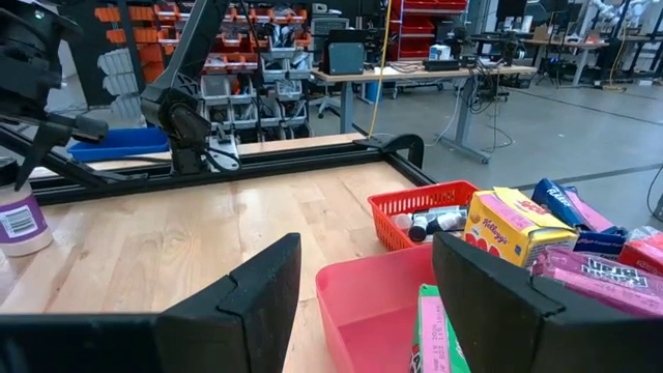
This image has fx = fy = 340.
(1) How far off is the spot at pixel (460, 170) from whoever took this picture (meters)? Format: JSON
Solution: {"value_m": 2.65}
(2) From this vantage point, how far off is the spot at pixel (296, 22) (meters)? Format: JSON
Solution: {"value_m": 1.99}
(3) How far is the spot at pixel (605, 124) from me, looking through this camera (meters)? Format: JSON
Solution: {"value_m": 3.77}
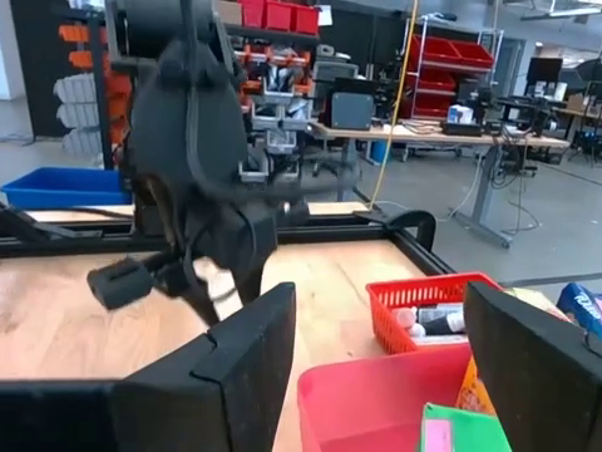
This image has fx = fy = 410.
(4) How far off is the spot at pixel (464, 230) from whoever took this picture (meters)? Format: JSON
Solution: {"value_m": 2.99}
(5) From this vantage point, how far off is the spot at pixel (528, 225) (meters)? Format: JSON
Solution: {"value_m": 3.16}
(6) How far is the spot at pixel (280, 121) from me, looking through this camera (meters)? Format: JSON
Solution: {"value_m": 2.10}
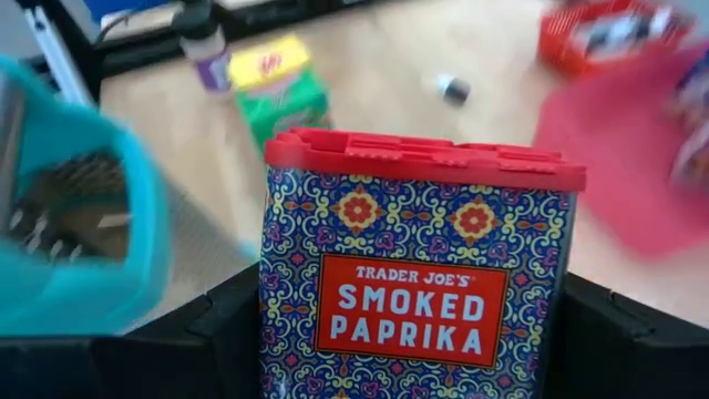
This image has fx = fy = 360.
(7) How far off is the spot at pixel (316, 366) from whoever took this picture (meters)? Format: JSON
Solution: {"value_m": 0.07}
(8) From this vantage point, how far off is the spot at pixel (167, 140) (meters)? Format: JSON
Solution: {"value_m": 0.45}
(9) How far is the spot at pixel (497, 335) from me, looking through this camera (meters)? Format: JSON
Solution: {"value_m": 0.07}
